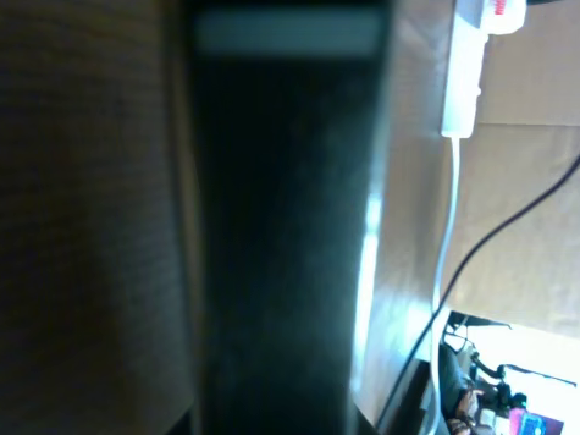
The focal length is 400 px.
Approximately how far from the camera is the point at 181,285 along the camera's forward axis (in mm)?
107

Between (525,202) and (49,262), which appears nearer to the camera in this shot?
(49,262)

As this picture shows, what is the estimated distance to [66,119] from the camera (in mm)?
72

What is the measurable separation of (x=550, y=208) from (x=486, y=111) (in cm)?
22.6

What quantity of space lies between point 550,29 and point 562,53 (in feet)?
0.154

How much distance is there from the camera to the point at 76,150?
75mm

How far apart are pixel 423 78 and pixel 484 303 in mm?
707

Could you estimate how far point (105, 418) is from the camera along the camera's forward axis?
9.0 centimetres

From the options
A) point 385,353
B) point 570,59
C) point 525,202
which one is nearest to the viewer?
point 385,353

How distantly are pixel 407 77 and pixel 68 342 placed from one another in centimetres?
28.1

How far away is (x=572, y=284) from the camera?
0.793 meters

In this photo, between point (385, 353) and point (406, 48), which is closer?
point (406, 48)

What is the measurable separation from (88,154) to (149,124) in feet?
0.057

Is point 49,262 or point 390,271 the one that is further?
point 390,271

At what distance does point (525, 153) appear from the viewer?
31.11 inches

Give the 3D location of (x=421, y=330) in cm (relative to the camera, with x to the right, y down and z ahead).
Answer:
(17.3, 14.9, 52.7)

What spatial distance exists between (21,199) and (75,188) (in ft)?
0.033

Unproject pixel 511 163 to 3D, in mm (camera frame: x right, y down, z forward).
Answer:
(440, -108, 805)

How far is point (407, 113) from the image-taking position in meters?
0.308

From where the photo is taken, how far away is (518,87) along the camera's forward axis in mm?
775

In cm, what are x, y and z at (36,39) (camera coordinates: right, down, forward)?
(-4.3, -3.0, 6.6)

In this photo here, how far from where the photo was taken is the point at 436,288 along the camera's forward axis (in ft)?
1.882

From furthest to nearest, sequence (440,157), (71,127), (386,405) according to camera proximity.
(440,157) > (386,405) > (71,127)
